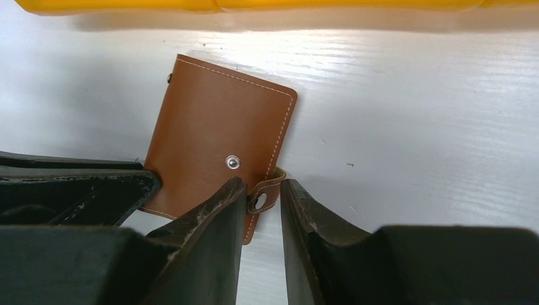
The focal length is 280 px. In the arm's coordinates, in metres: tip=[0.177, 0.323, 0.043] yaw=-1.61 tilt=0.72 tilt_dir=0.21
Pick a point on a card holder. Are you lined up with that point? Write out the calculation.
Card holder: at (223, 120)
Where the gripper would land if lowered straight down: (269, 176)
Error right in the image ≈ -0.028 m
Error up in the image ≈ 0.033 m
Image right, in the arm's axes = (cos(yaw), sin(yaw)) = (cos(-1.61), sin(-1.61)) = (-0.039, -0.999)
Image up, in the arm's axes = (-sin(yaw), cos(yaw)) = (0.999, -0.039)
Move = error right × image right + error up × image up = -0.028 × (-0.039, -0.999) + 0.033 × (0.999, -0.039) = (0.034, 0.027) m
Target = tip + move = (0.177, 0.323) + (0.034, 0.027) = (0.211, 0.350) m
Length of the move = √(0.034² + 0.027²) = 0.043 m
Lined up (within 0.02 m)? 0.043 ≥ 0.02, so no
